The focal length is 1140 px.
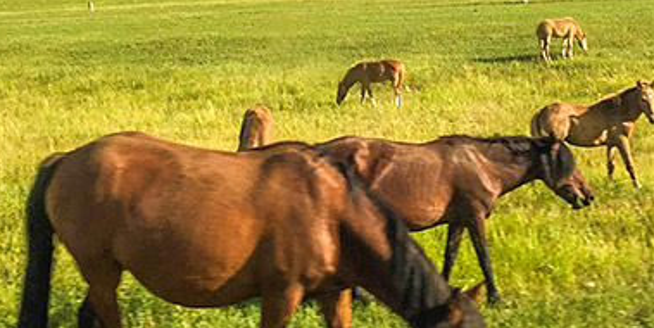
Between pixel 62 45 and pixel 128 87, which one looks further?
pixel 62 45

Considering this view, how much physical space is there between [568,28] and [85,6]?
114ft

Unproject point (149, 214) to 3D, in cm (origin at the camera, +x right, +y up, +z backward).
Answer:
(-101, -29, -655)

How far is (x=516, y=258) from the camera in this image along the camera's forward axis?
421 inches

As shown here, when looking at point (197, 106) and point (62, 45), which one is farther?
point (62, 45)

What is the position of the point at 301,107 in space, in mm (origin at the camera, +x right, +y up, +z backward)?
(-510, 1119, -22606)

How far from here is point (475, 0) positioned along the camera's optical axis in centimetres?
4959

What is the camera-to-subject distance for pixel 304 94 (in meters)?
24.3

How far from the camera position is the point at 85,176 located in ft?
22.2

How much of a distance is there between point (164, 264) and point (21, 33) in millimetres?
39890

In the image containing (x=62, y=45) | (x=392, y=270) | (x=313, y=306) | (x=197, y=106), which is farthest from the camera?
(x=62, y=45)

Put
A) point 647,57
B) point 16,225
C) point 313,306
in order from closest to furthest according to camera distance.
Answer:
point 313,306 < point 16,225 < point 647,57

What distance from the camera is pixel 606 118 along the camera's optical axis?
14628 millimetres

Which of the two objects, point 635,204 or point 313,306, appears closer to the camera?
point 313,306

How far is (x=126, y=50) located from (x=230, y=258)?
101 feet

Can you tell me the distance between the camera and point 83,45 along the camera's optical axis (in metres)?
38.7

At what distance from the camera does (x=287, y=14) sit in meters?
48.2

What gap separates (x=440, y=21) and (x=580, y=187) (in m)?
30.7

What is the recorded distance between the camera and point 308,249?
21.1 ft

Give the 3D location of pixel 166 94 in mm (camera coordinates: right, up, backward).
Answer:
(-3461, 1518, -24679)

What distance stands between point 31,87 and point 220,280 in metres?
22.2

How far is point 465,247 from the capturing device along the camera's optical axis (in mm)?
11255

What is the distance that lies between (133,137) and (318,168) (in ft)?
3.90
